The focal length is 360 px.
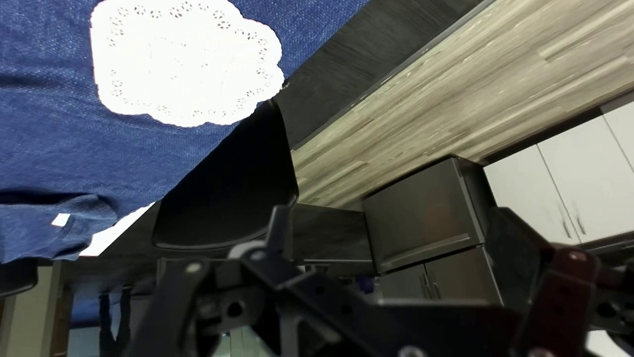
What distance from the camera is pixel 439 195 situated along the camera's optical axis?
2831 millimetres

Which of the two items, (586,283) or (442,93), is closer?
(586,283)

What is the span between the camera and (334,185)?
3.029 meters

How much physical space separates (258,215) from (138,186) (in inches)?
11.36

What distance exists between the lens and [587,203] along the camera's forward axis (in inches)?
91.91

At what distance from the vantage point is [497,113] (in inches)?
91.97

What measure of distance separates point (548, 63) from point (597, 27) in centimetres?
25.2

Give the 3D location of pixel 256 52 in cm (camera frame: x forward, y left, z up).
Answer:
(46.1, 8.0, 16.1)

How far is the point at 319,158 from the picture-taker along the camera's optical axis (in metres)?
2.532

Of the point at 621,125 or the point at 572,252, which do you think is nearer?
the point at 572,252

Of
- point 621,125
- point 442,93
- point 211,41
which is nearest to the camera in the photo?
point 211,41

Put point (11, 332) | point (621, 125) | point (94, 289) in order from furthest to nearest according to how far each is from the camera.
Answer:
1. point (94, 289)
2. point (11, 332)
3. point (621, 125)

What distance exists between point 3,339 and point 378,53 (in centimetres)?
345.6

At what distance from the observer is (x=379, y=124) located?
2.228 m

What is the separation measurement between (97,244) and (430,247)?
91.60 inches

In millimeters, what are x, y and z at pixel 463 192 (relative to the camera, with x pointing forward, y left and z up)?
(2680, -1063, -98)

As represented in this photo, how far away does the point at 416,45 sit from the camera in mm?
1660

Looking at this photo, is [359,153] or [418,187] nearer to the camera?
[359,153]

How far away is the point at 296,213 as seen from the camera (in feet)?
11.017

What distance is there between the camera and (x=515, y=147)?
2.804 meters

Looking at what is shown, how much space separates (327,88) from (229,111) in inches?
53.02

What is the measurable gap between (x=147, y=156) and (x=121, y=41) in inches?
10.53

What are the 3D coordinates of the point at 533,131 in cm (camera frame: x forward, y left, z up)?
(266.9, -156.9, 35.0)
